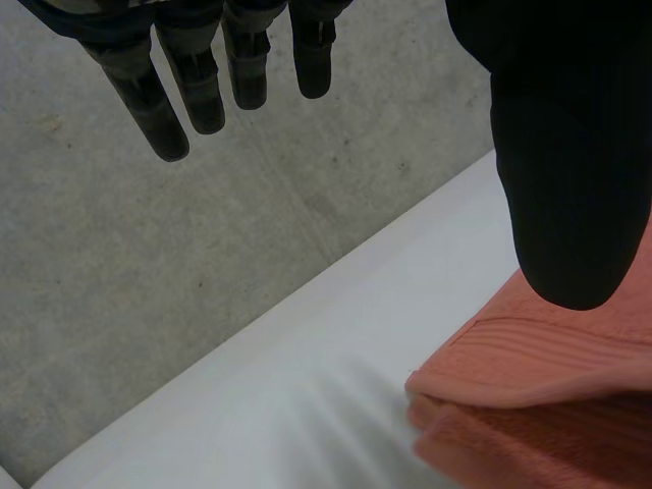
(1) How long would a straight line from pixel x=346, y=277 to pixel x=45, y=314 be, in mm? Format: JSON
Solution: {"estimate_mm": 442}
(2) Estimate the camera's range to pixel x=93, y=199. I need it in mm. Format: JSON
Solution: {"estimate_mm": 588}
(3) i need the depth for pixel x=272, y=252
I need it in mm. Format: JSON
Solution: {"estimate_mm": 679}
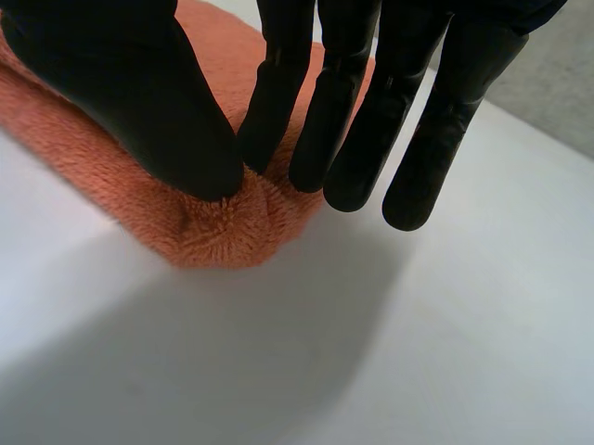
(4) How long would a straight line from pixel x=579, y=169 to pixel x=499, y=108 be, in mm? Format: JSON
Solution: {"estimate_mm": 177}
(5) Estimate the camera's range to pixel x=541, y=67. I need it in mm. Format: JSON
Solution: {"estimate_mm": 530}
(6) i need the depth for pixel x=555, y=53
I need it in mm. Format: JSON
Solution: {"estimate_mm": 516}
